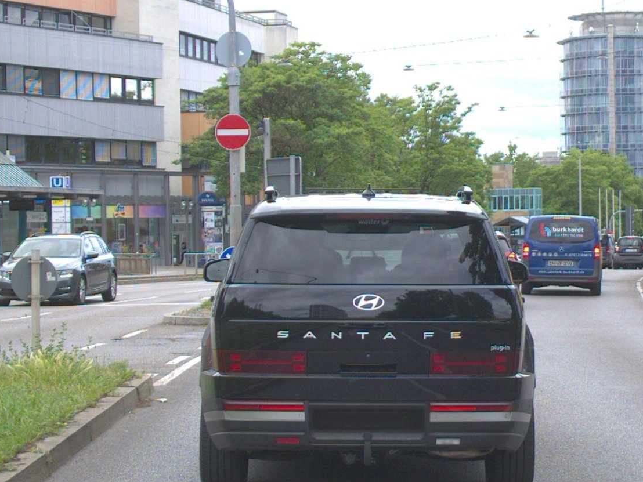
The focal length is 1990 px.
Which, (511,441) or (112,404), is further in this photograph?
(112,404)

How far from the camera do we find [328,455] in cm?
993

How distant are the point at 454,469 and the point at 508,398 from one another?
23.3 inches

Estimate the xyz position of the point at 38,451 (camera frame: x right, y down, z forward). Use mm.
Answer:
(-1699, 1254, 11956)

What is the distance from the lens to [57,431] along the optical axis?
509 inches

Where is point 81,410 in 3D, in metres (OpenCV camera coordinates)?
(-1.69, 1.18, 14.00)

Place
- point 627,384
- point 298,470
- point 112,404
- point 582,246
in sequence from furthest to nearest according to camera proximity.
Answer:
point 582,246
point 627,384
point 112,404
point 298,470

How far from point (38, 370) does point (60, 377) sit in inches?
11.3

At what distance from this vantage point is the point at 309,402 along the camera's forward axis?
9986mm

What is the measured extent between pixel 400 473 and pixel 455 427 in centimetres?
79

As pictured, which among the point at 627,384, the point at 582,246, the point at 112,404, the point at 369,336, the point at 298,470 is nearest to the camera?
the point at 369,336

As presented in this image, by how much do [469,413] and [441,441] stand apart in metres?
0.20

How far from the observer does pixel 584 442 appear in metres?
14.3

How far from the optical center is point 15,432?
1227cm

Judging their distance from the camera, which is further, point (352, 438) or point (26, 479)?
point (26, 479)

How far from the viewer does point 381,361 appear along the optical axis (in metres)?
10.0

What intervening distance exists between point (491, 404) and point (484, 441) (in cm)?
22

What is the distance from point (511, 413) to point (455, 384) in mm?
321

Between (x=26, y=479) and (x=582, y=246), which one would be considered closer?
(x=26, y=479)

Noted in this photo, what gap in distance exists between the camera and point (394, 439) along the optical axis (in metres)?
10.1

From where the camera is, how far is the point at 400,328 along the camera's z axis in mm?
9747

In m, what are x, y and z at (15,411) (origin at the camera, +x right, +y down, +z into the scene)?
(-1.94, 1.08, 12.70)

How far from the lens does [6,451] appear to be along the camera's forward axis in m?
11.6
